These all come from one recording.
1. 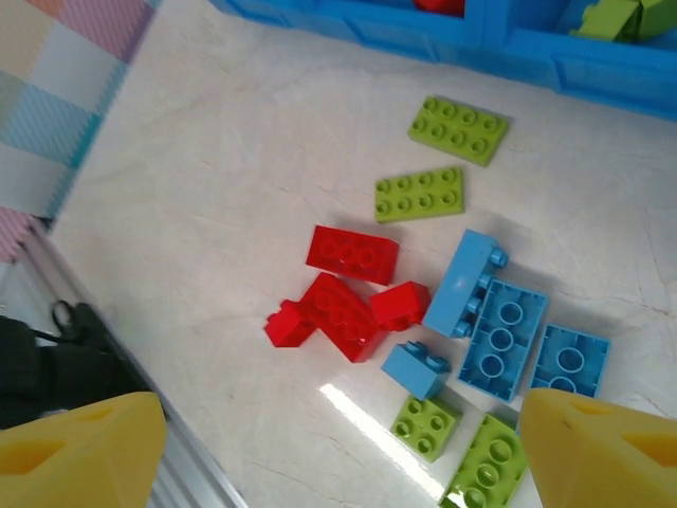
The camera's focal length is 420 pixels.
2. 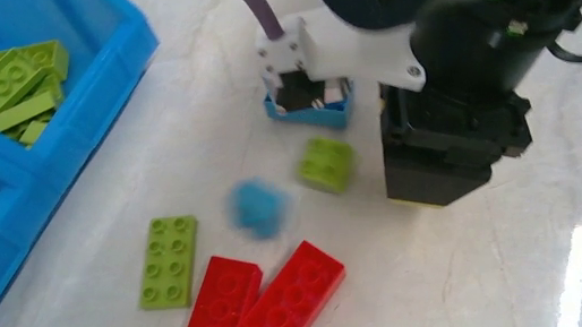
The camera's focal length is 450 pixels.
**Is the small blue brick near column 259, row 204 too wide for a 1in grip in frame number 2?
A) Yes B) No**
A

